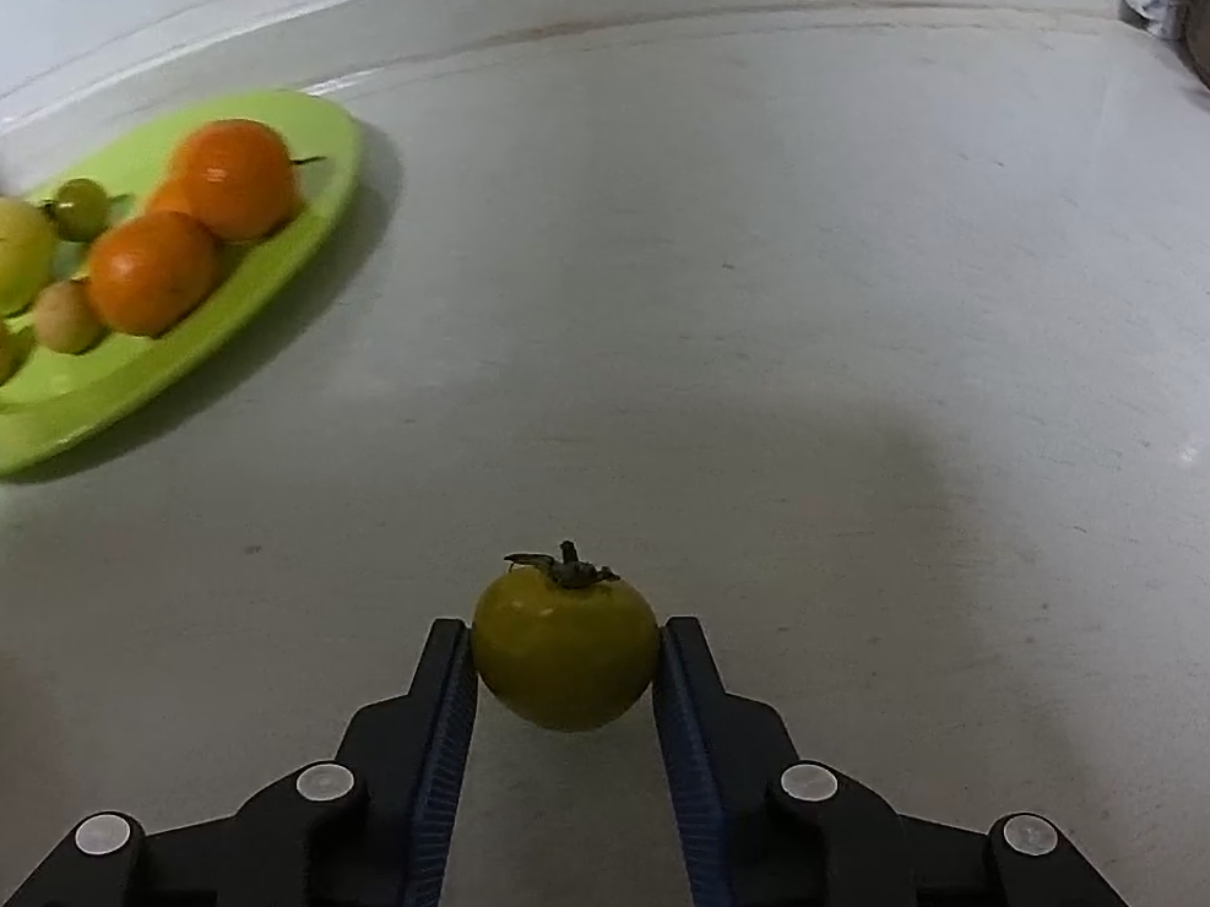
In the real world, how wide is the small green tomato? 1.2 inches
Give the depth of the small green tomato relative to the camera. 4.2 inches
